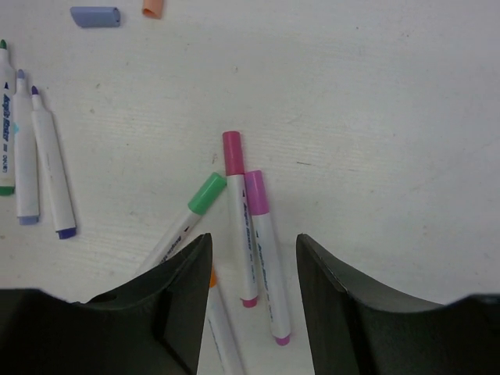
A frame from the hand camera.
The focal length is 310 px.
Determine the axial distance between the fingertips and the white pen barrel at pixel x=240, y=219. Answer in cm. 4.1 centimetres
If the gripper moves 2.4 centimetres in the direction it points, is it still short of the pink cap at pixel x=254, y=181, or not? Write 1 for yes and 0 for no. 1
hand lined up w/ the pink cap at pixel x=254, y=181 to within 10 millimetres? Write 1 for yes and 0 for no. 0
